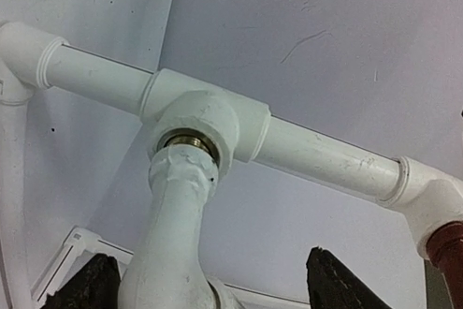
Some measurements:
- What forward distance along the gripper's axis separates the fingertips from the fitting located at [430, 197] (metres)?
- 0.052 m
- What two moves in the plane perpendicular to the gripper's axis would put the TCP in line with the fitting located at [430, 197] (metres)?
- Right 0.125 m and down 0.026 m
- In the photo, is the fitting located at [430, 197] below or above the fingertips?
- Above
